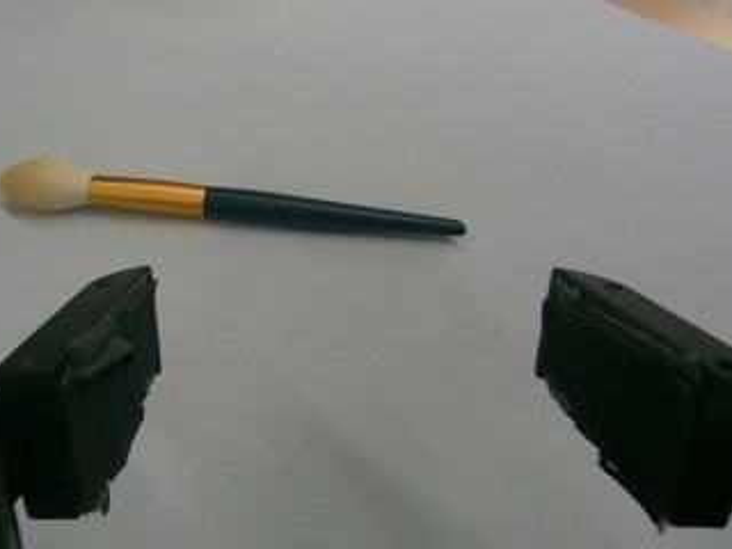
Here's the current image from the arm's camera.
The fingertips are 0.062 metres off the table.
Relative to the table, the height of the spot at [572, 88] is 0.000 metres.
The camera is 0.158 metres above the table.
